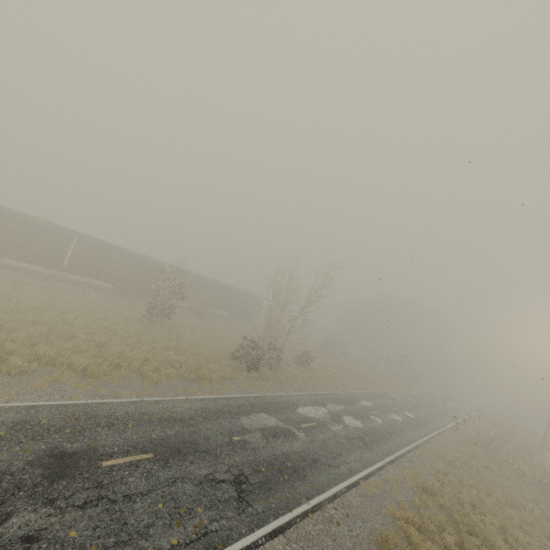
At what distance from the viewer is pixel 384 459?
50.2ft

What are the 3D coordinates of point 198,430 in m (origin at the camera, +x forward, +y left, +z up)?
(11.25, 3.15, -6.38)

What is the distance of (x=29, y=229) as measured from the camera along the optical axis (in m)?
23.2

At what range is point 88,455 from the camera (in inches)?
317

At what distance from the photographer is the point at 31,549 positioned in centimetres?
539

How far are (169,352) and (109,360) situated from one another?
188 inches

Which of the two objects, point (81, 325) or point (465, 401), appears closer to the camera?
point (81, 325)

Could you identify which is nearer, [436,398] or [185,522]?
[185,522]

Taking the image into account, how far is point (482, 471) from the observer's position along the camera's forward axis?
62.9 ft

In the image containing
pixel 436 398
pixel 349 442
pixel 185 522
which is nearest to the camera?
pixel 185 522

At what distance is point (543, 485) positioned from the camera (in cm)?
1997

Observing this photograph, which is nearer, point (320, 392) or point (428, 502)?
point (428, 502)

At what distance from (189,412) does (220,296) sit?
26998 mm

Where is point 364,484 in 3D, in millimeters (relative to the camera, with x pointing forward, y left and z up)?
(12375, -4041, -9417)

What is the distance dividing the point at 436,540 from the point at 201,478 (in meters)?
9.26

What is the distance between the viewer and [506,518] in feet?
45.9

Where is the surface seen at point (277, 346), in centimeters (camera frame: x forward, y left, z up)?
(2492, -19, -650)

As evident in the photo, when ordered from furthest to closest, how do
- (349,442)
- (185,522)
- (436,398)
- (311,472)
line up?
(436,398) → (349,442) → (311,472) → (185,522)

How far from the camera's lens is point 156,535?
6.58m
